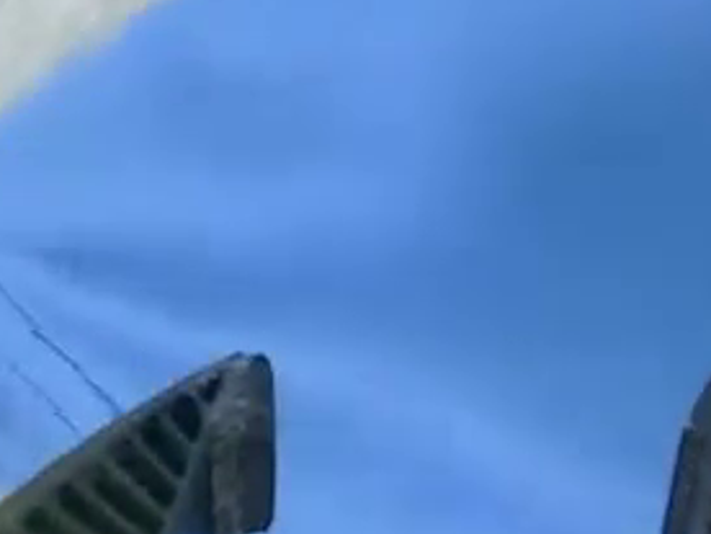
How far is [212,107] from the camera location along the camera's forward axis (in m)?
0.191

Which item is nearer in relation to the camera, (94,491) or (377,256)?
(94,491)

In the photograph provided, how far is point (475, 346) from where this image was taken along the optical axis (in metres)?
0.197

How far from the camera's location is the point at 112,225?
0.640 feet

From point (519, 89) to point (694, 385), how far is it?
5.8 centimetres

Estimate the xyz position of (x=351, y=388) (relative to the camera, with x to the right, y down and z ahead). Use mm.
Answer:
(-1, 21, 199)

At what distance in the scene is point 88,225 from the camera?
19.5 centimetres

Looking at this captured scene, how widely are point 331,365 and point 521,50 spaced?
0.062m

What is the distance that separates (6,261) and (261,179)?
46 mm

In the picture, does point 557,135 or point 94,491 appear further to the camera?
point 557,135

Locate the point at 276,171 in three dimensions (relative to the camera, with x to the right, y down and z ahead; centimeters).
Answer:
(-1.3, -1.6, 19.2)

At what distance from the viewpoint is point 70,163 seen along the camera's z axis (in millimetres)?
193

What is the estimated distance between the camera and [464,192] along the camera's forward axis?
19.2 cm

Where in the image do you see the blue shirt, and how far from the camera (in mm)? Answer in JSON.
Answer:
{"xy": [539, 181], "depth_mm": 191}

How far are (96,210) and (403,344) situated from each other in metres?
0.056

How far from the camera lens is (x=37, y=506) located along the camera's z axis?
0.103 meters

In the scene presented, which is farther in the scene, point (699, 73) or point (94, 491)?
point (699, 73)

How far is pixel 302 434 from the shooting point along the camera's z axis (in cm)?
20.1
